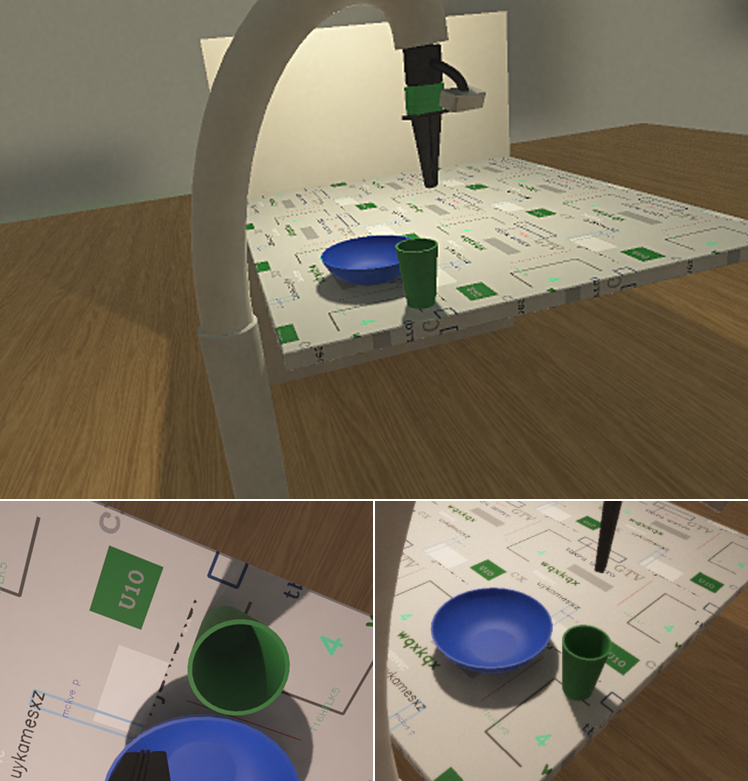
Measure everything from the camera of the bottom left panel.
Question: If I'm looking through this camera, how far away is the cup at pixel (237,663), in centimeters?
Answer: Approximately 29.1 cm.

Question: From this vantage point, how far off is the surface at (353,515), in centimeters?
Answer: Approximately 90.4 cm.

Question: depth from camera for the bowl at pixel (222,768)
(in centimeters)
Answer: Approximately 35.0 cm.

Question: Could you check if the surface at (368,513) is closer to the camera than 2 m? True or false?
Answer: True.

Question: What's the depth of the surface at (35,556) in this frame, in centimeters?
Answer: Approximately 29.7 cm.

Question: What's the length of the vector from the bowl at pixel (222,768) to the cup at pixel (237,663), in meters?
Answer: Approximately 0.129 m.

